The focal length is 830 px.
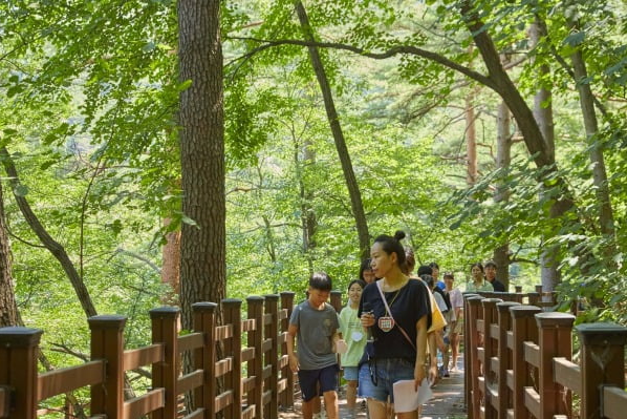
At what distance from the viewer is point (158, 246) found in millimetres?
8047

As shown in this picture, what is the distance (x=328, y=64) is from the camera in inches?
646

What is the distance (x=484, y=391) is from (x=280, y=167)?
23.4m

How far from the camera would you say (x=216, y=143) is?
841 centimetres

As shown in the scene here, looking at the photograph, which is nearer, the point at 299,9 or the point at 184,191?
the point at 184,191

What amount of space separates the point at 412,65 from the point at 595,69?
355 cm

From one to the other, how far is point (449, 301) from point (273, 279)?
951cm

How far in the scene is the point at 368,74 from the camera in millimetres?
31753

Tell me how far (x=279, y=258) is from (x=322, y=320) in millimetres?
15024

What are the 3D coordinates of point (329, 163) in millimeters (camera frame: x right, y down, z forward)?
(436, -1238, 22157)

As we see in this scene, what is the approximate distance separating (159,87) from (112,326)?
7.88m

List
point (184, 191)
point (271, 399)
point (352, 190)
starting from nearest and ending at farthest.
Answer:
point (184, 191) → point (271, 399) → point (352, 190)

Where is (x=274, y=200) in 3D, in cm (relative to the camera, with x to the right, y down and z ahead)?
(-109, -26, 2295)

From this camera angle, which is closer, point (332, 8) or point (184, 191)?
point (184, 191)

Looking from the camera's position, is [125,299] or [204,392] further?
[125,299]

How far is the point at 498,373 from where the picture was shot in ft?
22.6

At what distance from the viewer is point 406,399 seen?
228 inches

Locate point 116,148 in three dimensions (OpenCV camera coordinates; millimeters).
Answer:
(-2166, -670, 9094)

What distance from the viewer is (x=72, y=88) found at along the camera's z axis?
25627mm

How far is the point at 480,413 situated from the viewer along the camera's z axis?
27.7ft

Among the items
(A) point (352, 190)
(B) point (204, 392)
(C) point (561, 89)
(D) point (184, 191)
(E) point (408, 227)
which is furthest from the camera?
(E) point (408, 227)

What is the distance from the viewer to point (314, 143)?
22.8 m

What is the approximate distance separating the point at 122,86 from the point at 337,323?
3.74 metres
